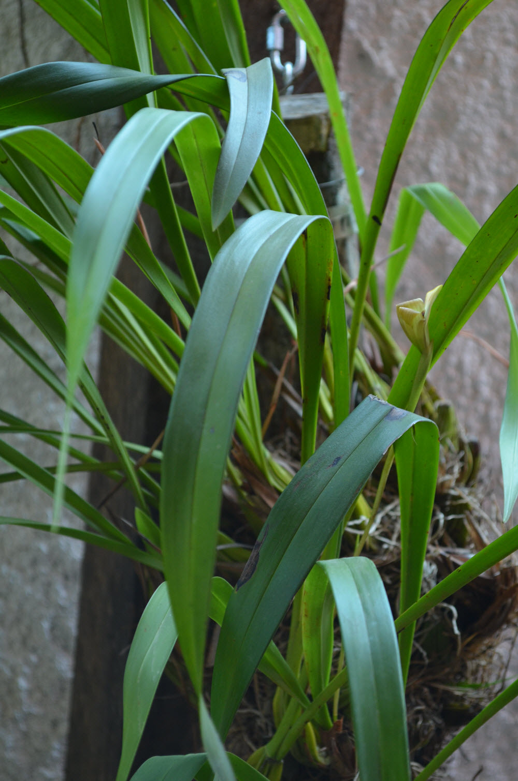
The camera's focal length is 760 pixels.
1. Planning a pinch grasp: is the yellow flower bud narrower than the 2 inches finger gap?
A: Yes
B: No
A
